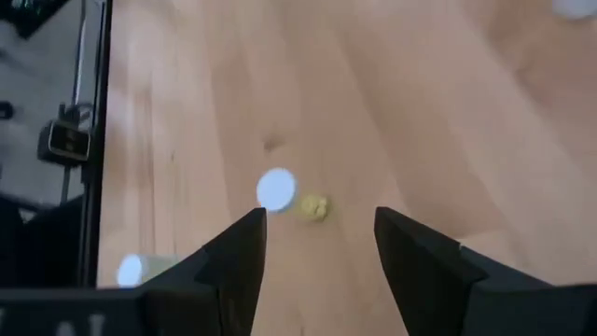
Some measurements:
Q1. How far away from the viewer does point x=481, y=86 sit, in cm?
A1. roughly 20.3 centimetres

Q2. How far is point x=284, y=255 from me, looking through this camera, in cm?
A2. roughly 23.3 centimetres

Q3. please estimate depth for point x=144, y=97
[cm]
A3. roughly 38.8 centimetres

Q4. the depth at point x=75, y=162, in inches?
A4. roughly 14.5 inches

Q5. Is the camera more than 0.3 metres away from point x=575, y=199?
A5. nope

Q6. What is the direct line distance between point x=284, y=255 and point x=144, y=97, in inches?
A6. roughly 11.4 inches

